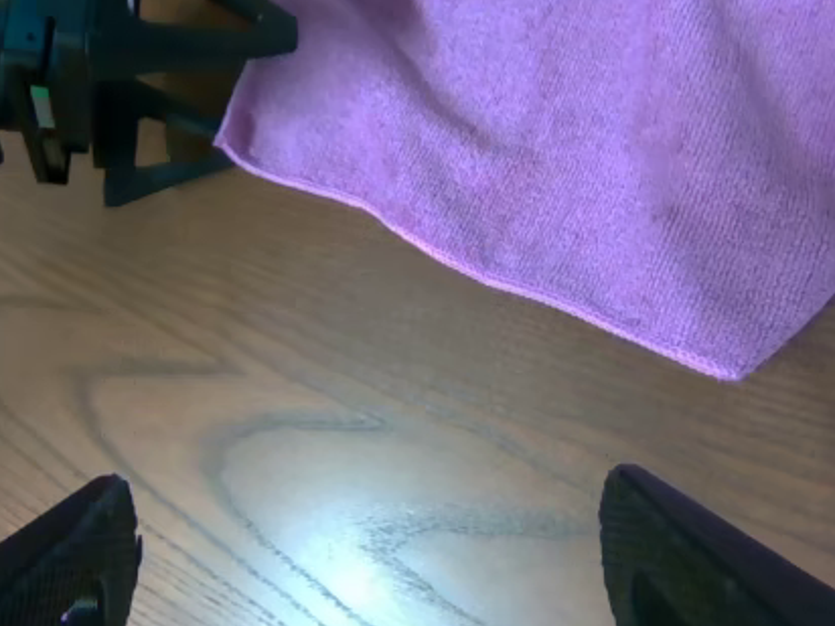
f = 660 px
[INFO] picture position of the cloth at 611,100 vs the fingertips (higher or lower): higher
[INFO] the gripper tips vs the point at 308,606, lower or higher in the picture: higher
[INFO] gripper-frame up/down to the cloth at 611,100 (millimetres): 27 up
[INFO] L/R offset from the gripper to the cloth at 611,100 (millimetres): 104 right
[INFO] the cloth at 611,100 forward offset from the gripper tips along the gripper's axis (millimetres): 205
